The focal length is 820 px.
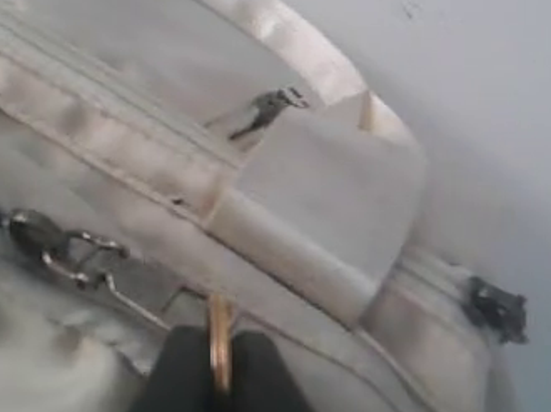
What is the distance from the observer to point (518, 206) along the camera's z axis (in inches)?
13.06

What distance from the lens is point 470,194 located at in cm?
33.2

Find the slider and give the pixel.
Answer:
[50, 237]

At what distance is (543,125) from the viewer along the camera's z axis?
335 millimetres

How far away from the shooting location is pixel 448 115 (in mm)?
335

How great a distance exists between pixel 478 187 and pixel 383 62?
0.063 metres

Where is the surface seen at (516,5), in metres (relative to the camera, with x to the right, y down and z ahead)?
(0.097, -0.081, 0.340)

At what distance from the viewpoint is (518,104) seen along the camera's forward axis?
33.6cm

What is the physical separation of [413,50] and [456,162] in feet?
0.160

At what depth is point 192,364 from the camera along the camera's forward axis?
10.3cm

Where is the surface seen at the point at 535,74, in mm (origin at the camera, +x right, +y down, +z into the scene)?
(104, -53, 337)

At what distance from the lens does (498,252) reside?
0.330m

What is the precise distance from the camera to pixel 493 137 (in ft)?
1.097
